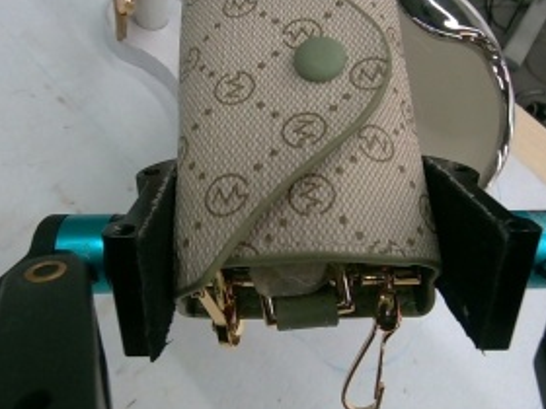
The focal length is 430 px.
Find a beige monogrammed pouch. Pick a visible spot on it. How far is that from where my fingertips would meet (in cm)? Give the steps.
Where the fingertips would meet: pixel (302, 236), depth ≈ 11.2 cm
Beige monogrammed pouch: pixel (301, 191), depth ≈ 8.7 cm
Forward = object depth − fingertip depth = 8.7 − 11.2 = -2.5 cm
Right of the fingertips ≈ -0.2 cm
Down from the fingertips ≈ -1.1 cm
Straight-line distance = √(forward² + right² + down²) = √((-2.5)² + (-0.2)² + (-1.1)²) = 2.7 cm
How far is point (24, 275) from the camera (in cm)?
6.8
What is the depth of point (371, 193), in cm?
8.8
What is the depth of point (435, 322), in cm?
22.9
